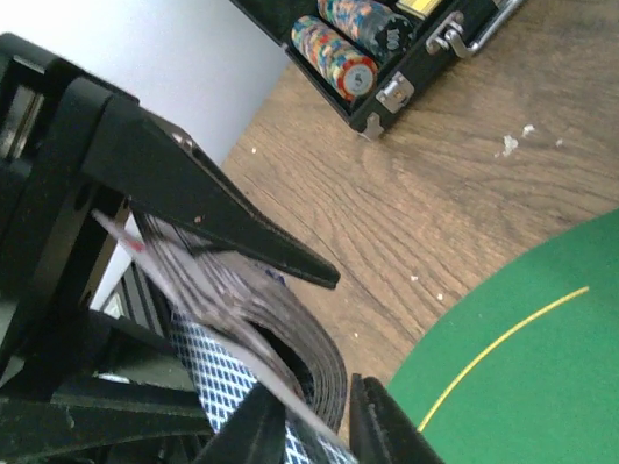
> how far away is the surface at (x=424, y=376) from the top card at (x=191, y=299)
roughly 23.4 cm
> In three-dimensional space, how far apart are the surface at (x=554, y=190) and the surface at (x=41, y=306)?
roughly 27.9 cm
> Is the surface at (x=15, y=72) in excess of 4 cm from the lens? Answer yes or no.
yes
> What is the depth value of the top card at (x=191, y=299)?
roughly 9.5 cm
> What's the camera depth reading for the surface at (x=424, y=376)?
roughly 29.1 cm
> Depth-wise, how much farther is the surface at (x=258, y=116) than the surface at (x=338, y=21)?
roughly 12.7 cm
